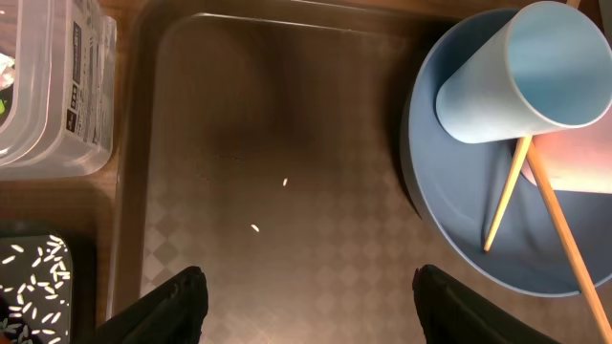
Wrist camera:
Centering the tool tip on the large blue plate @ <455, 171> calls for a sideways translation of 0.118 m to the right.
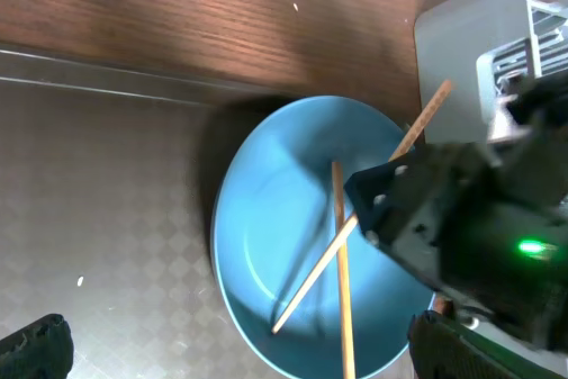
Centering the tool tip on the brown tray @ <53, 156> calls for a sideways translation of 0.115 m to the left.
